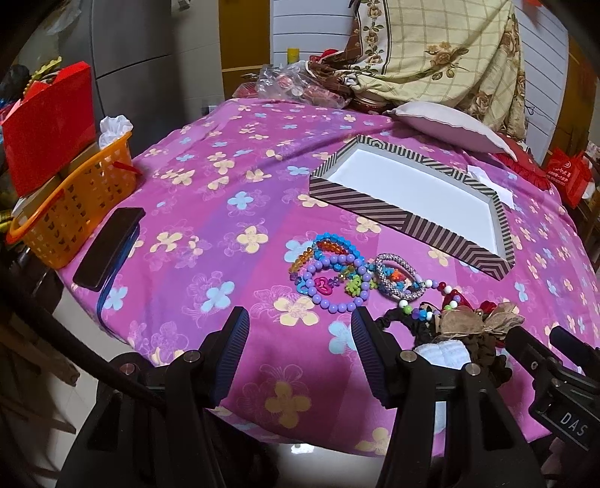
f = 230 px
Q: what is distance of point x=392, y=379 to the camera
Give it in cm. No need to be exact.
A: 7
Q: What is the depth value of point x=193, y=256? Give it in cm. No need to be exact.
A: 27
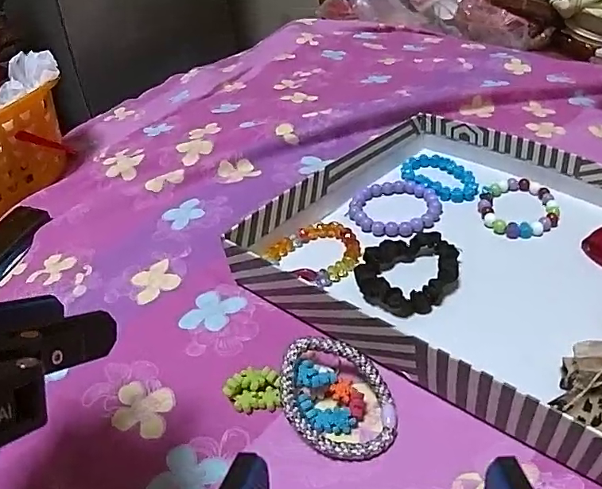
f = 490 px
Q: what is distance of point x=238, y=165 to the camera
Give it in cm. No need to be exact.
A: 46
Q: What is the depth value of point x=364, y=433? Give it in cm. No need to be exact.
A: 22
